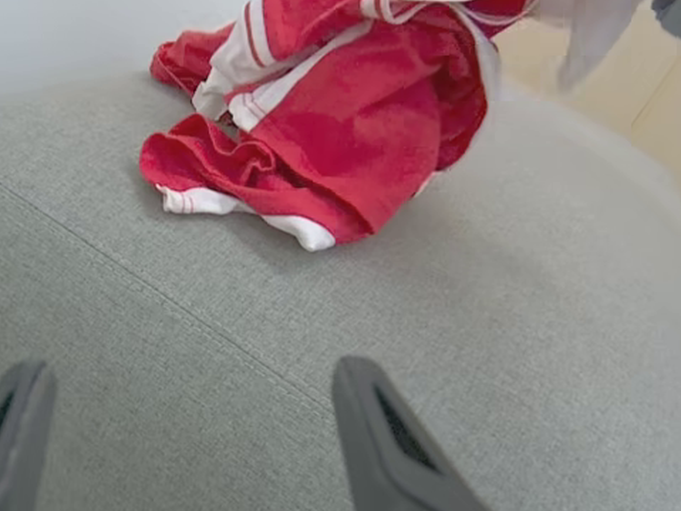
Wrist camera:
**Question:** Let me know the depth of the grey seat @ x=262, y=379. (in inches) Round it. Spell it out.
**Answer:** Fourteen inches.

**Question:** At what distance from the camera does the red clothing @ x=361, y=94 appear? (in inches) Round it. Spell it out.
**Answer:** Sixteen inches.

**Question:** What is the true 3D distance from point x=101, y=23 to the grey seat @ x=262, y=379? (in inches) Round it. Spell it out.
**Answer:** Twenty-six inches.

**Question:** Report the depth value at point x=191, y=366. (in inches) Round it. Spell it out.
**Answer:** Fourteen inches.

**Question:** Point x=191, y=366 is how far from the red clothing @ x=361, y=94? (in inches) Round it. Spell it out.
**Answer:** Seven inches.

